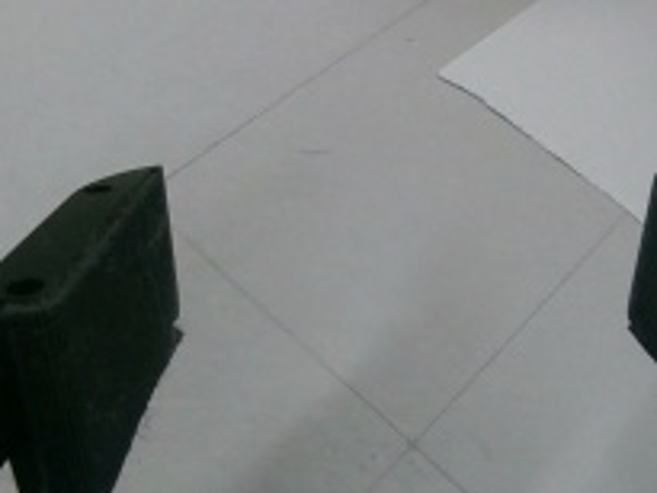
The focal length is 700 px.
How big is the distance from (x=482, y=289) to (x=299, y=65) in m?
0.089

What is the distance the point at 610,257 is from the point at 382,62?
0.088 meters

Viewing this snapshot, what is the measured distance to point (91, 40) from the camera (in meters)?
0.213

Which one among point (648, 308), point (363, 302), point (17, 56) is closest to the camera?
point (648, 308)

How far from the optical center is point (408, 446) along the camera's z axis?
142mm

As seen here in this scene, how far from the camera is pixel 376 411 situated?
0.147m

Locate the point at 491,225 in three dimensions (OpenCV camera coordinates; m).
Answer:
(0.041, -0.005, 0.175)

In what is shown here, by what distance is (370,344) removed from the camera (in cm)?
15.6

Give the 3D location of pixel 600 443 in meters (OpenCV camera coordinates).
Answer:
(0.058, 0.042, 0.142)

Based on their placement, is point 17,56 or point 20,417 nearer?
point 20,417

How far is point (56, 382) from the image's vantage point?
0.243 feet

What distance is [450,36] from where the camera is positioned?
21.5cm

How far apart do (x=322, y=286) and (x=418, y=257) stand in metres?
0.025

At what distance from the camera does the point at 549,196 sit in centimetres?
18.0

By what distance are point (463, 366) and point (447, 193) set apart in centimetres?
4.9

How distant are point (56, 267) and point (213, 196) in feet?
0.336

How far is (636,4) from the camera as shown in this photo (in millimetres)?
224

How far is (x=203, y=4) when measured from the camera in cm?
22.3

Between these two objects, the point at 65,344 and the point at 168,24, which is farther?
the point at 168,24

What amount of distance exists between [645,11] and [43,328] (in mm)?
217

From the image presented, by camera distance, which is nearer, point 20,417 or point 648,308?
point 20,417

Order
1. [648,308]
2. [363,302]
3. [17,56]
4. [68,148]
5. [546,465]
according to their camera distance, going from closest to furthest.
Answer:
[648,308] → [546,465] → [363,302] → [68,148] → [17,56]

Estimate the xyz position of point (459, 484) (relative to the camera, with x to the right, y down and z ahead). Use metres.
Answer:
(0.027, 0.048, 0.138)
